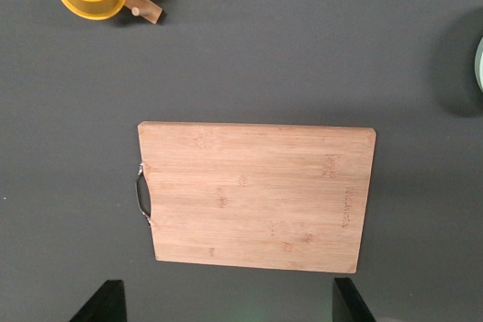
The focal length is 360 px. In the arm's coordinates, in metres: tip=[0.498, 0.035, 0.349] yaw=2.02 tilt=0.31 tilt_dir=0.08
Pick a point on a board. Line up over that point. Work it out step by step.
Board: at (258, 197)
Going straight down, the gripper lands at: (273, 117)
Error right in the picture ≈ -0.022 m
Error up in the picture ≈ -0.118 m
Picture right, in the arm's axes = (cos(yaw), sin(yaw)) = (cos(2.02), sin(2.02)) = (-0.434, 0.901)
Picture up, in the arm's axes = (-sin(yaw), cos(yaw)) = (-0.901, -0.434)
Move = error right · picture right + error up · picture up = -0.022 · (-0.434, 0.901) + (-0.118) · (-0.901, -0.434) = (0.116, 0.031) m
New position = tip + move = (0.498, 0.035) + (0.116, 0.031) = (0.614, 0.066) m
Length of the move = √(0.116² + 0.031²) = 0.120 m
Already lined up (within 0.02 m)? 0.120 ≥ 0.02, so no
